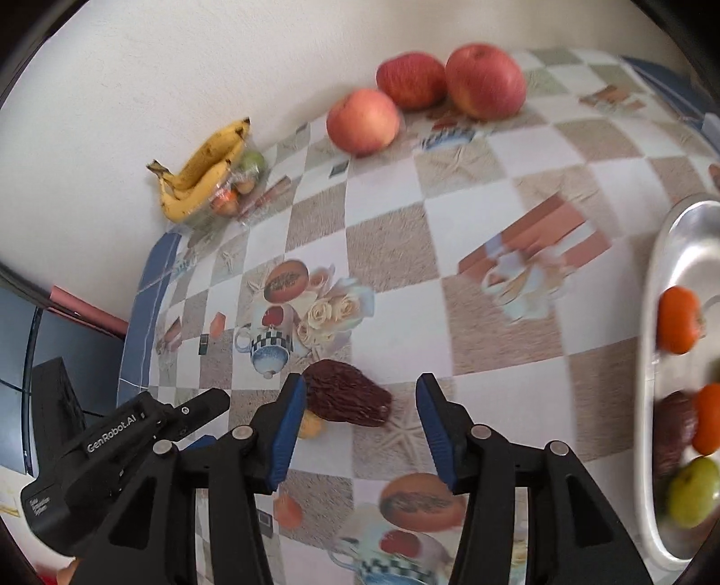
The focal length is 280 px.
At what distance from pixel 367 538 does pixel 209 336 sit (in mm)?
255

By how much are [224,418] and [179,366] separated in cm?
12.9

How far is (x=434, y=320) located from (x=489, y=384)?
51mm

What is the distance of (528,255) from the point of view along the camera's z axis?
0.141 meters

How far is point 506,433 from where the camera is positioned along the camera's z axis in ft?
0.397

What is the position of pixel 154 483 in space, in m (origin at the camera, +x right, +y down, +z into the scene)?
(-0.058, 0.049, 0.050)

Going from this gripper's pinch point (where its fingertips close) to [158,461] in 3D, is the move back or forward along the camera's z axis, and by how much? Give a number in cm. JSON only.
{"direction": "back", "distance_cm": 7.3}

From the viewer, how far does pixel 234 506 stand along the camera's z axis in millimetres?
47

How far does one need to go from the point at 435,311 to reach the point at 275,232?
18.9cm

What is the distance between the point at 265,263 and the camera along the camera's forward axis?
0.860ft

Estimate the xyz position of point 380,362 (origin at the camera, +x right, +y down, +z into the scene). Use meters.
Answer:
(0.014, 0.033, 0.172)

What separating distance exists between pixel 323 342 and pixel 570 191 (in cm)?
20.8

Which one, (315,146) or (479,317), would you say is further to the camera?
(315,146)

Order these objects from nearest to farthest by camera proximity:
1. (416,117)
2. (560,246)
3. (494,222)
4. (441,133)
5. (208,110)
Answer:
(560,246) → (494,222) → (441,133) → (416,117) → (208,110)

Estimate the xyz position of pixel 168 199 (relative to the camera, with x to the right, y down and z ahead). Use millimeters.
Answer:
(-312, -180, 346)

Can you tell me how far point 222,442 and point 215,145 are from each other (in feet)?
1.160

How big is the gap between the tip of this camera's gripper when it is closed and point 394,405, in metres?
0.041

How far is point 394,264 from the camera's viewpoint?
188 millimetres

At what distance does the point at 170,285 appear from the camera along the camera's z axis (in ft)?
1.308

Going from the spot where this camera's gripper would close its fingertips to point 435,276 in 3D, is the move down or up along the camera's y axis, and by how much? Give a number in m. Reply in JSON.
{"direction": "up", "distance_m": 0.058}

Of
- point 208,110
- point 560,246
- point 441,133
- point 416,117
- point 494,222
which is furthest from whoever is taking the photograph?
point 208,110

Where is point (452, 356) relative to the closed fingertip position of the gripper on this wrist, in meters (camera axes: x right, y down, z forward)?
(0.053, -0.010, 0.022)

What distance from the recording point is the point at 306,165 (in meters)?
0.304

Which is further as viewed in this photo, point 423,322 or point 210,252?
point 210,252

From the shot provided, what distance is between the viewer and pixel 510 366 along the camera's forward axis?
0.132 m

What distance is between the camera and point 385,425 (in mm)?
156

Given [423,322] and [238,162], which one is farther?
[238,162]
